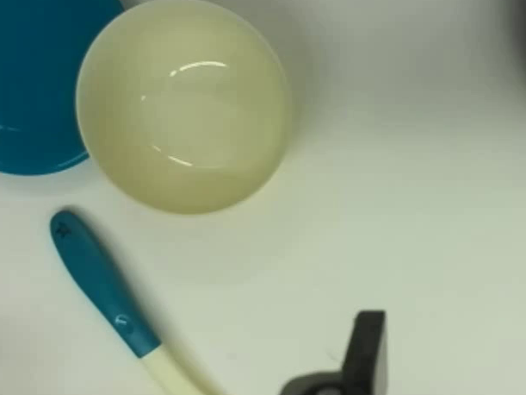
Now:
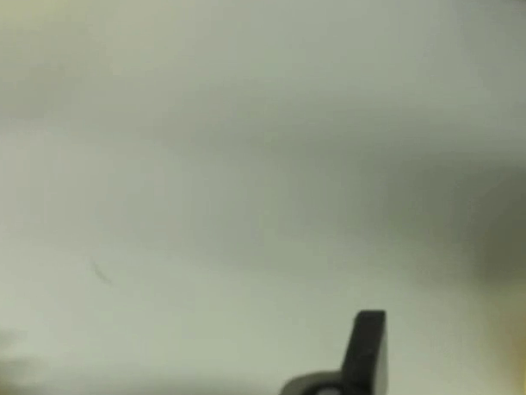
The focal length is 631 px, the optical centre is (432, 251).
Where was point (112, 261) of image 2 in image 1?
[341, 344]
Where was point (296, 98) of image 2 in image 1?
[444, 210]
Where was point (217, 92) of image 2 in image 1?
[390, 218]
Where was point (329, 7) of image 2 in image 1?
[455, 144]
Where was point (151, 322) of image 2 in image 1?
hidden
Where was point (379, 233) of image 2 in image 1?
[516, 288]
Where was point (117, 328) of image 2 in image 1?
hidden
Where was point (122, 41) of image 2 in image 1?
[321, 198]
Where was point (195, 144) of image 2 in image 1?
[382, 255]
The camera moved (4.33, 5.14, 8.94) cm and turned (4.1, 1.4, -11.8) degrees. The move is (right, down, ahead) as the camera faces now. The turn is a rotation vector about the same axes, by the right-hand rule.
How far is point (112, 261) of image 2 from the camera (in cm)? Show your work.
Same point in image 1: (341, 344)
Lens distortion: small
Corrected for the turn = (341, 344) rotated by (-4.1, -1.4, 11.8) degrees = (302, 368)
Parallax in x = 302 - 112 = 190 px
Pixels from centre = 302 - 432 = -130 px
Depth = (focal length · move right - pixels from centre · move ahead) / parallax = (631 · 4.33 - (-130) · 8.94) / 190 = (2732.23 - (-1162.2)) / 190 = 3894.43 / 190 = 20.5 cm
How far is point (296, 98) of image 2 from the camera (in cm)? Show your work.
Same point in image 1: (444, 210)
Lens distortion: small
Corrected for the turn = (444, 210) rotated by (-4.1, -1.4, 11.8) degrees = (432, 257)
Parallax in y = 257 - 98 = 159 px
Pixels from centre = 257 - 251 = 6 px
Depth = (focal length · move down - pixels from centre · move ahead) / parallax = (631 · 5.14 - 6 · 8.94) / 159 = (3243.34 - 53.64) / 159 = 3189.7 / 159 = 20.1 cm
